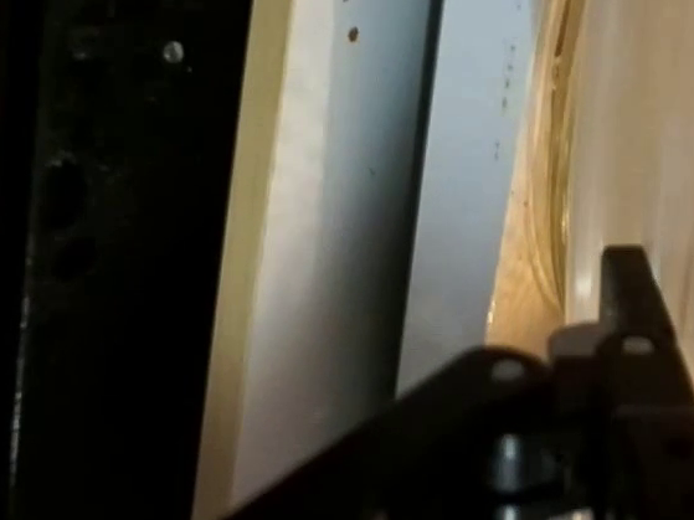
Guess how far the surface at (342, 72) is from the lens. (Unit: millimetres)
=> 318
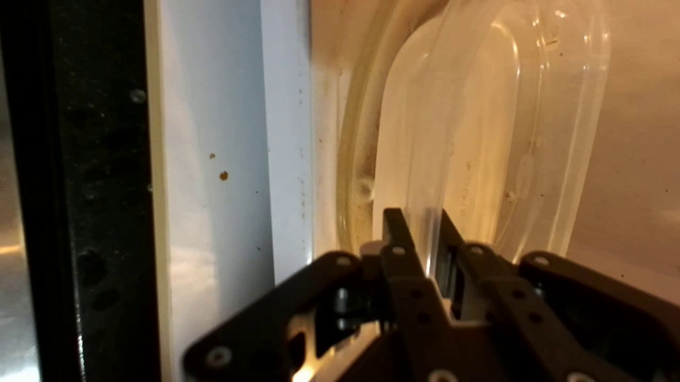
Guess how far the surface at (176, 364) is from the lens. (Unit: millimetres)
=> 234
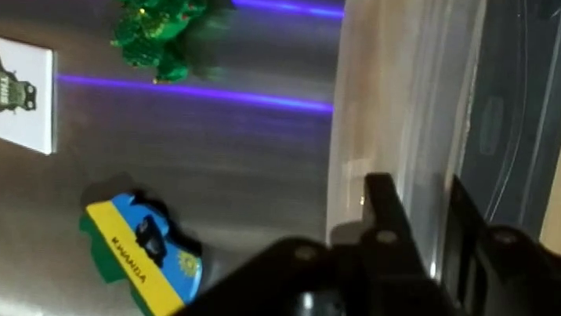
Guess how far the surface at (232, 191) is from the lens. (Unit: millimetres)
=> 235
